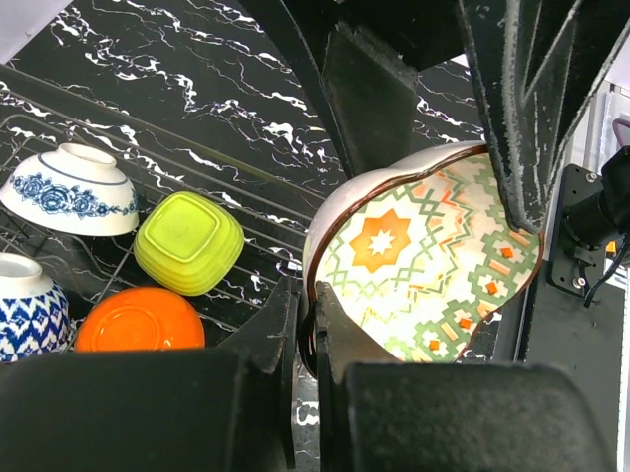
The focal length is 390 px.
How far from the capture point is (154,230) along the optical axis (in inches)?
14.69

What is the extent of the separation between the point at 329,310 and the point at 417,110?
1.723ft

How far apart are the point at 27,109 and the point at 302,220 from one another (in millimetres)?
367

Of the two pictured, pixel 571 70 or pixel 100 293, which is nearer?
pixel 571 70

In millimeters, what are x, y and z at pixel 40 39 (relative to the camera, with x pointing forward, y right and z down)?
(517, -367, -263)

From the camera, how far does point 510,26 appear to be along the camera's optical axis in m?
0.091

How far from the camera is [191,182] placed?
0.473 m

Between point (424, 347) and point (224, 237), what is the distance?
262 mm

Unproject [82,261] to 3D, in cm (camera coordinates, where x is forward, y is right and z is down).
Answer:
(41.8, -25.3, 2.8)

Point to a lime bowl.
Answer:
[189,241]

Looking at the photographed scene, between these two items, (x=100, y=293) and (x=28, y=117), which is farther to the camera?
(x=28, y=117)

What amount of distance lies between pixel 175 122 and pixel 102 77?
121 millimetres

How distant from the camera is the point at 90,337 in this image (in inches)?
12.78

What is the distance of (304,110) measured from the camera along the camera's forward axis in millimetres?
540

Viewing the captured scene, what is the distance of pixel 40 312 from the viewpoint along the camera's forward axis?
1.042 feet

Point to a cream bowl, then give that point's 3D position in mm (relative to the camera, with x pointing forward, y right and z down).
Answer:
(424, 266), at (168, 47, 13)

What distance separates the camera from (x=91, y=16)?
1.788 feet

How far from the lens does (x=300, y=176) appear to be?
1.638ft

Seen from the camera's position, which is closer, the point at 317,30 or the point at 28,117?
the point at 317,30

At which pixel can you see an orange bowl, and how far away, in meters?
[140,321], 0.336 meters
